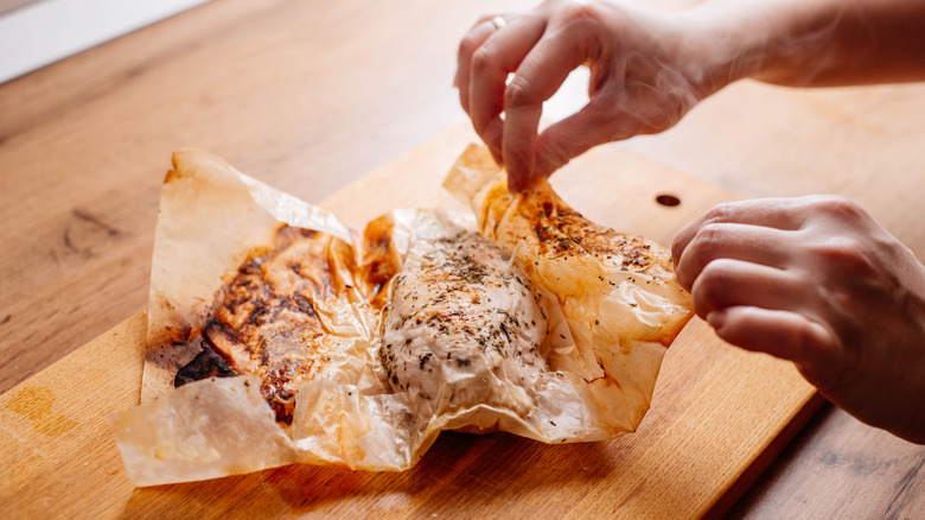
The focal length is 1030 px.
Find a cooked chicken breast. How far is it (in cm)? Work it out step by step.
Pixel: (461, 324)
Edges: (431, 213), (485, 405)
Size in the image = sqrt((485 - 431)**2 + (405 - 213)**2) = 199 px
Actual size ~ 11.7 cm
Depth = focal length * actual size / size in the image = 1030 * 11.7 / 199 = 60.6 cm
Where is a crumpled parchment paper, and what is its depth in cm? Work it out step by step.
Pixel: (353, 375)
Edges: (150, 342), (690, 314)
Size in the image = sqrt((690 - 150)**2 + (342 - 314)**2) = 541 px
Actual size ~ 31.8 cm
Depth = focal length * actual size / size in the image = 1030 * 31.8 / 541 = 60.5 cm
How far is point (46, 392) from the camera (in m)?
0.61
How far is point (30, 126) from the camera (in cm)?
88.1
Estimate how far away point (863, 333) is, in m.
0.51
